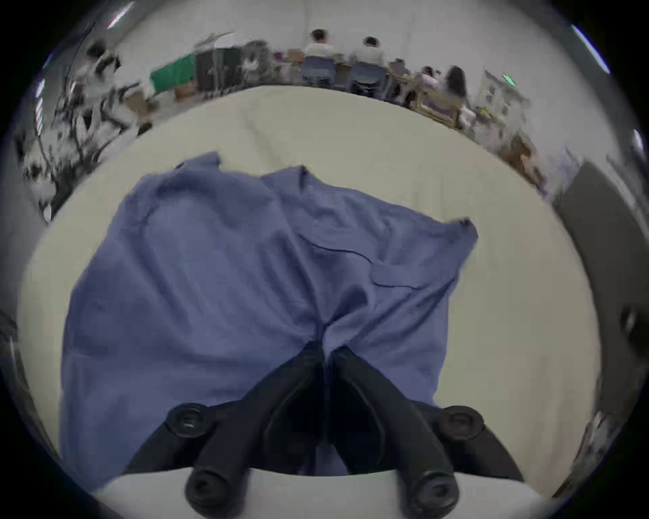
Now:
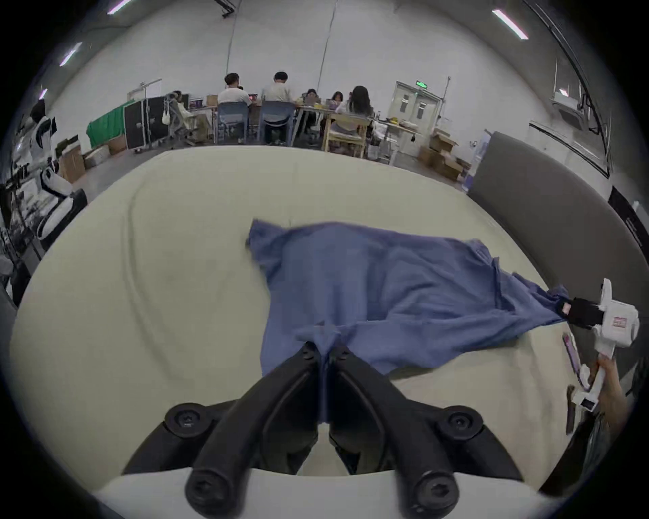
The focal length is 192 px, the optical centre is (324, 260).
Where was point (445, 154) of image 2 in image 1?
[524, 160]
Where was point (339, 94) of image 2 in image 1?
[428, 69]
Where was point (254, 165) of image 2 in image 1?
[389, 114]
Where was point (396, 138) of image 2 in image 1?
[484, 128]
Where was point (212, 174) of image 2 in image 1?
[350, 108]
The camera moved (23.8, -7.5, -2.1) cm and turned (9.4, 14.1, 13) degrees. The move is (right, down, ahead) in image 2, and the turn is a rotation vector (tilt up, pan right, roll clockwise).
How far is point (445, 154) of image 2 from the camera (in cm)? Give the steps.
Same point in image 1: (524, 160)
Lens distortion: too large to triangulate
Depth ≈ 398.4 cm
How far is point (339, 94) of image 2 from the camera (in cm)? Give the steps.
Same point in image 1: (428, 69)
Lens distortion: too large to triangulate
Depth ≈ 304.1 cm
